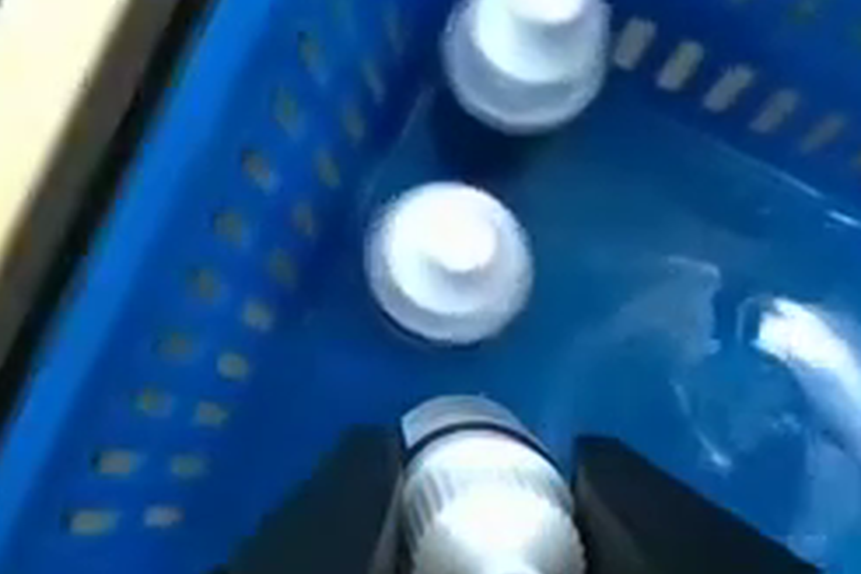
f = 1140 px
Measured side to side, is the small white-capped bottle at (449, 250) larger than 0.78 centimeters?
yes
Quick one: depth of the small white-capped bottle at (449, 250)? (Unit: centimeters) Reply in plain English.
Maybe 11.9 centimeters.
